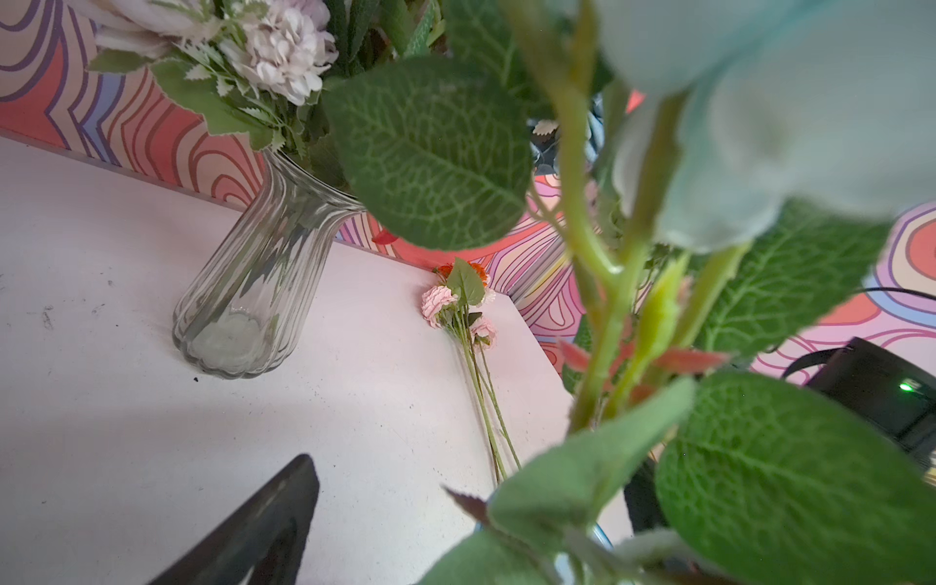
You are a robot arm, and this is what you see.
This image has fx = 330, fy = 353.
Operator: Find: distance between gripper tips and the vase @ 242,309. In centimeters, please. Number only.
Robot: 26.6
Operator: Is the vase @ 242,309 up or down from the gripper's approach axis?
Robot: down
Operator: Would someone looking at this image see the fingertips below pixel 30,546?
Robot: no
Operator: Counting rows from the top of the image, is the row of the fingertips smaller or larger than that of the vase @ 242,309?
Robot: larger
